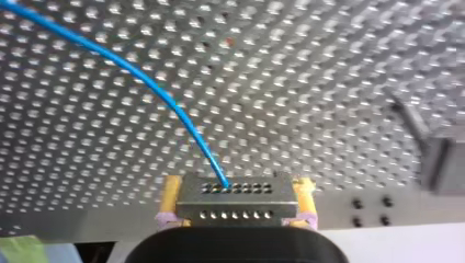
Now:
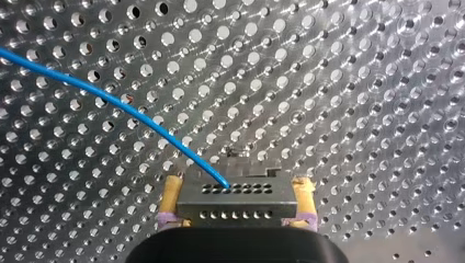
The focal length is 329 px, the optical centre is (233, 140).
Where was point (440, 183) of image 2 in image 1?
out of view
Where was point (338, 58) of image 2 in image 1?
out of view
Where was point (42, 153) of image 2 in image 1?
[213, 107]
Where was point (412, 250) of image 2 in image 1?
out of view
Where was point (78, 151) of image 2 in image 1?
[246, 104]
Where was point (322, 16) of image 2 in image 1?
out of view
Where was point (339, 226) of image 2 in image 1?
out of view
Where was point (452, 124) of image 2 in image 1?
out of view
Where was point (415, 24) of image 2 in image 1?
out of view
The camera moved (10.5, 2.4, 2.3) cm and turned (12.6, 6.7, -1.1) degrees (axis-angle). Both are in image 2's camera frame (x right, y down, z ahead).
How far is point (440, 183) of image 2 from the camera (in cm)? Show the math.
Same point in image 1: out of view, so can't triangulate
Depth ≈ 29.2 cm
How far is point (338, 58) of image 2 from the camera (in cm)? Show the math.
Same point in image 1: out of view, so can't triangulate
Depth ≈ 24.8 cm
